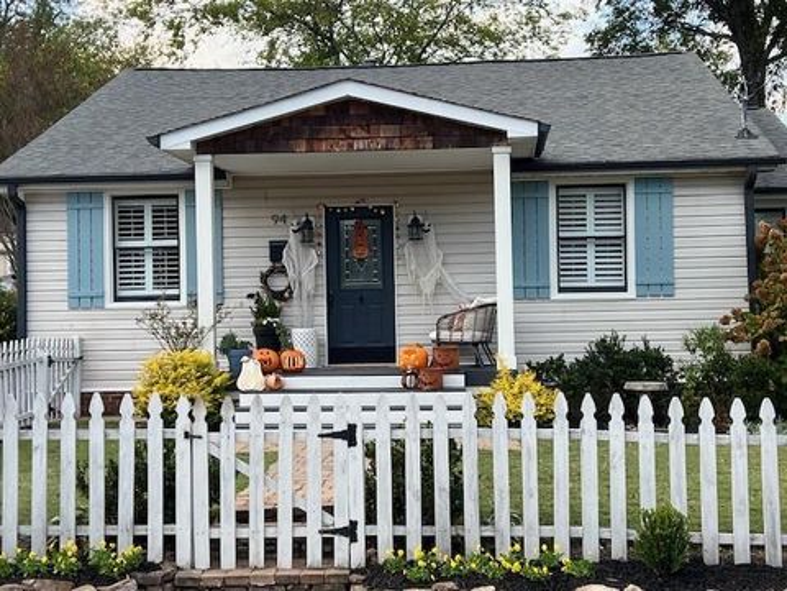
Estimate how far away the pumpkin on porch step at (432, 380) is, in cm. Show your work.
Edge pixels: (417, 379), (443, 379)
Physical span ≈ 28.1 cm
Span in pixels = 443 - 417 = 26 px
Focal length ≈ 950 px
Distance from the camera = focal length × physical span / span in pixels = 950 × 28.1 / 26 = 1026.7 cm
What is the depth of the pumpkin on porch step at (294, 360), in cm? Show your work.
Edge pixels: (280, 361), (306, 361)
Physical span ≈ 30.7 cm
Span in pixels = 306 - 280 = 26 px
Distance from the camera = focal length × physical span / span in pixels = 950 × 30.7 / 26 = 1121.7 cm
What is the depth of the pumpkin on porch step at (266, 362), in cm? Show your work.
Edge pixels: (253, 356), (279, 356)
Physical span ≈ 31.0 cm
Span in pixels = 279 - 253 = 26 px
Distance from the camera = focal length × physical span / span in pixels = 950 × 31.0 / 26 = 1132.7 cm
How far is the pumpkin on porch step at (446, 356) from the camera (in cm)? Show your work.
Edge pixels: (431, 358), (459, 358)
Physical span ≈ 33.2 cm
Span in pixels = 459 - 431 = 28 px
Distance from the camera = focal length × physical span / span in pixels = 950 × 33.2 / 28 = 1126.4 cm
